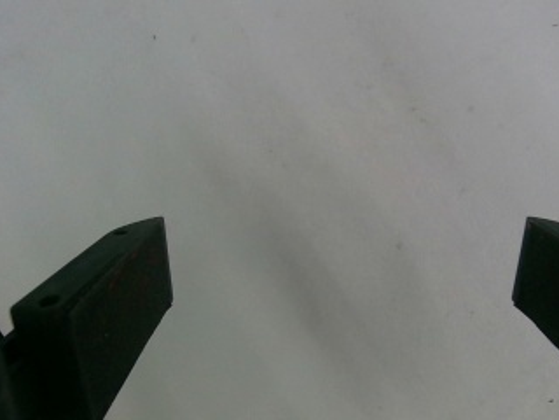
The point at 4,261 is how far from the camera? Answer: 17.3 centimeters
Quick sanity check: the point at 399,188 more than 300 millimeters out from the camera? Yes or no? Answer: No
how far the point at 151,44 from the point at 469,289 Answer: 17.1 centimeters
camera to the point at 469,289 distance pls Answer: 15.7 centimeters
